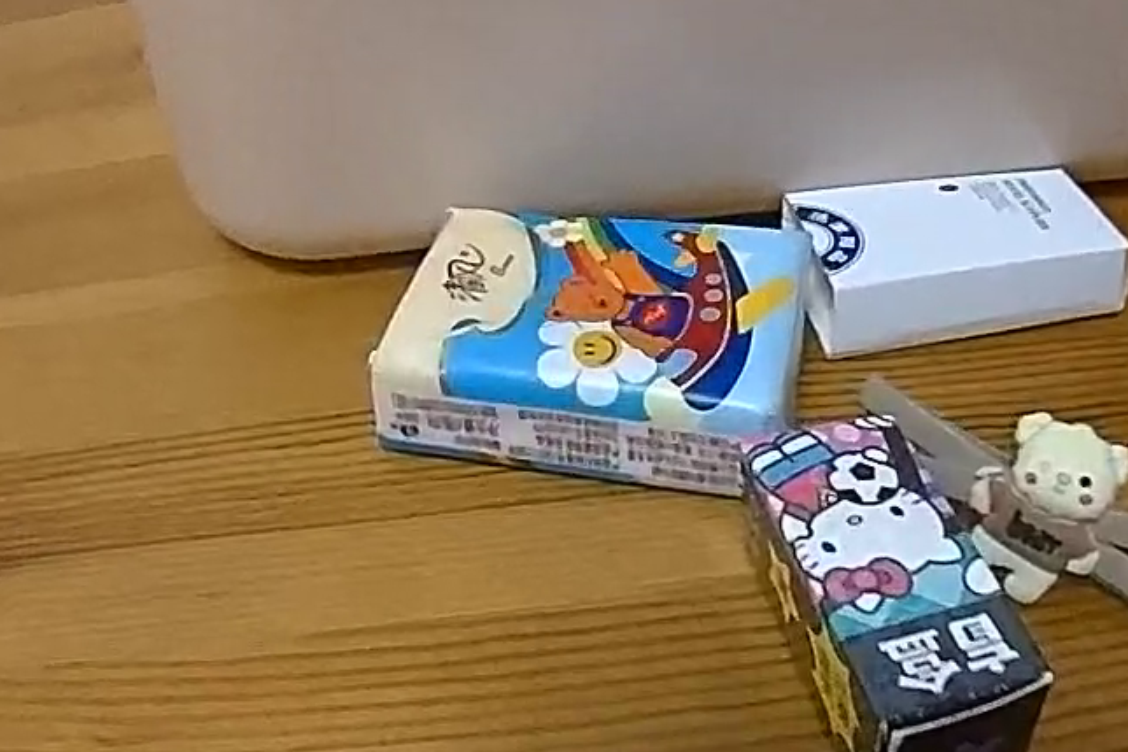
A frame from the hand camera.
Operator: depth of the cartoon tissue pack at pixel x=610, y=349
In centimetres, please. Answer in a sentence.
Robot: The estimated depth of the cartoon tissue pack at pixel x=610, y=349 from the camera is 19.4 centimetres.
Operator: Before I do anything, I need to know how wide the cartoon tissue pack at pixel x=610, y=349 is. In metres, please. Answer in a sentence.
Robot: Width-wise, the cartoon tissue pack at pixel x=610, y=349 comes in at 0.063 metres.
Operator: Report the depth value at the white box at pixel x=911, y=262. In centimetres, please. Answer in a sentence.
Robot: The white box at pixel x=911, y=262 has a depth from the camera of 22.6 centimetres.
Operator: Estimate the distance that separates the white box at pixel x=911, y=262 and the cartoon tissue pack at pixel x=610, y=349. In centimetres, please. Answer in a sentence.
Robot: The distance separating the white box at pixel x=911, y=262 and the cartoon tissue pack at pixel x=610, y=349 is roughly 6.2 centimetres.
